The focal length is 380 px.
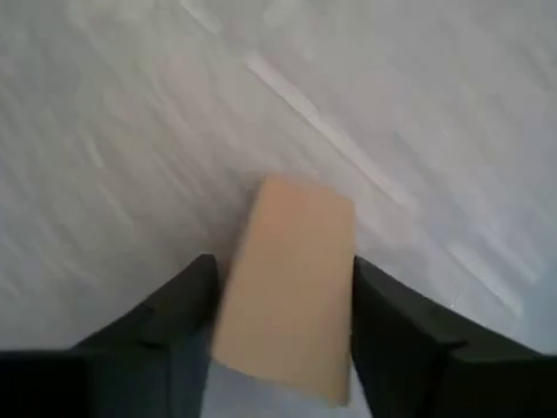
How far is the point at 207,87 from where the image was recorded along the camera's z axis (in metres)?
0.110

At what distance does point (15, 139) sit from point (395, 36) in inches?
4.61

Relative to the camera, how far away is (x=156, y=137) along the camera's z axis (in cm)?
10.8

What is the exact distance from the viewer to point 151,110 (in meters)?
0.108

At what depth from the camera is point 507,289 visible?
119 millimetres

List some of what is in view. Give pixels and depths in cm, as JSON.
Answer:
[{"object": "pale tabletop", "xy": [48, 138], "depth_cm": 10.5}, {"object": "tan block", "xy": [287, 285], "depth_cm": 8.7}]

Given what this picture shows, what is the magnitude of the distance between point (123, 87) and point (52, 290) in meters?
0.064

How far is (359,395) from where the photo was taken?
0.375 ft

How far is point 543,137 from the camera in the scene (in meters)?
0.120

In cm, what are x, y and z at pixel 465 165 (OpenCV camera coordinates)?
(5.6, -1.3, 11.8)

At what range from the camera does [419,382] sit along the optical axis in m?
0.071

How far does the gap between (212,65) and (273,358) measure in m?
0.082

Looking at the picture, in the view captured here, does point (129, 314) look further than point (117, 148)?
No

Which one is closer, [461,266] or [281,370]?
[281,370]

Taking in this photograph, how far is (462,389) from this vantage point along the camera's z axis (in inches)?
2.38

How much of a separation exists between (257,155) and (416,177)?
1.88 inches

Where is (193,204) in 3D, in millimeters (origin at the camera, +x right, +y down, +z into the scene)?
(-25, -1, 109)
